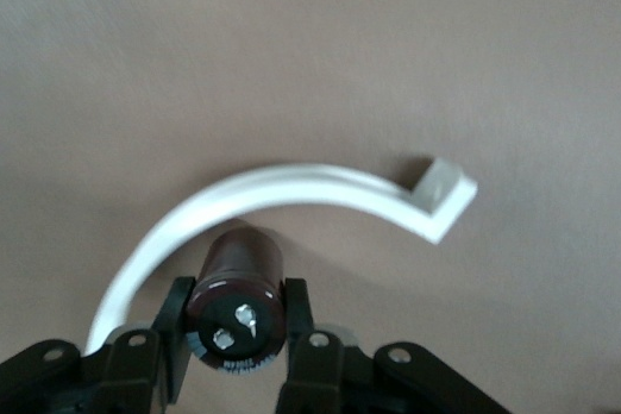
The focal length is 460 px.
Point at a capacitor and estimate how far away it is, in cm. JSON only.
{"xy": [236, 300], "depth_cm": 13.3}
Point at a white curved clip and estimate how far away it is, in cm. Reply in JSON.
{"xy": [276, 199], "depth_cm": 16.4}
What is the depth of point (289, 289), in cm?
15.1
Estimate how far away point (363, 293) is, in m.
0.190
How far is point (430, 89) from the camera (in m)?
0.179
